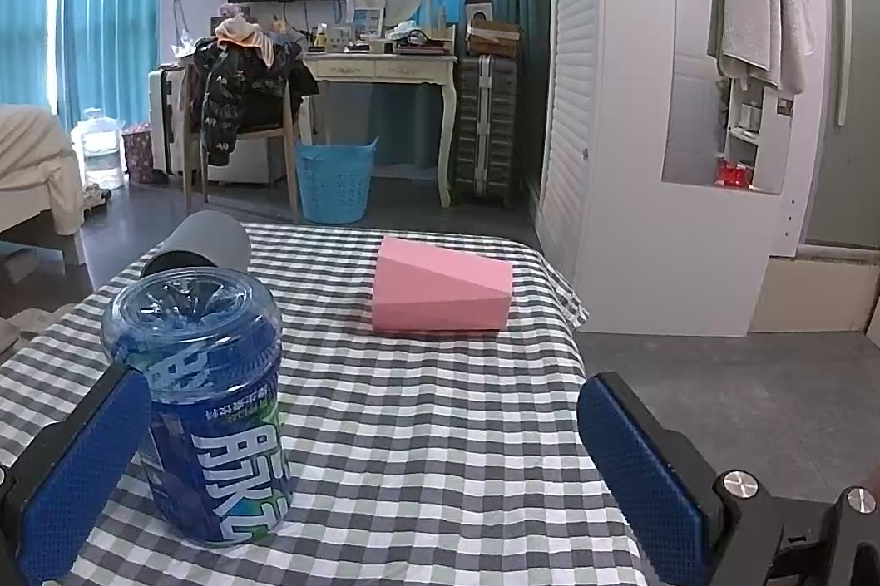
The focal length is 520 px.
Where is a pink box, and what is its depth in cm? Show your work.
Position in the image: (429, 288)
Edge pixels: (374, 282), (510, 301)
Apparent size = √((510 - 374)² + (301 - 282)²) = 137 px
Actual size ≈ 9.6 cm
Depth = focal length × actual size / apparent size = 520 × 9.6 / 137 = 36.4 cm
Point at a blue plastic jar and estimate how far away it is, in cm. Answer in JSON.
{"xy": [198, 333], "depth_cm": 16.7}
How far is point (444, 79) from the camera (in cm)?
228.6
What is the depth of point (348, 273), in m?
0.467
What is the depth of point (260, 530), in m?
0.194
